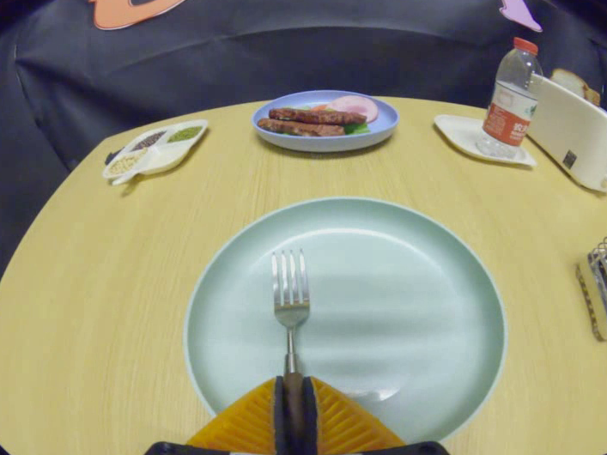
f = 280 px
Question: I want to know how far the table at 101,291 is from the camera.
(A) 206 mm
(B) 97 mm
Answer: (A)

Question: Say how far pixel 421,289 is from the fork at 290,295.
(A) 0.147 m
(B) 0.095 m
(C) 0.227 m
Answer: (B)

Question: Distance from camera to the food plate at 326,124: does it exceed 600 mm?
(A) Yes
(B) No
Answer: (B)

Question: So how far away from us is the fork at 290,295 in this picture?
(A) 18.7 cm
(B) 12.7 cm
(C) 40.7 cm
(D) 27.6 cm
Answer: (A)

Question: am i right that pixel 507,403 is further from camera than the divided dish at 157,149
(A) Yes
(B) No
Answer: (B)

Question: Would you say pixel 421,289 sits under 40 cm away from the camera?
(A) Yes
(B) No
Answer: (A)

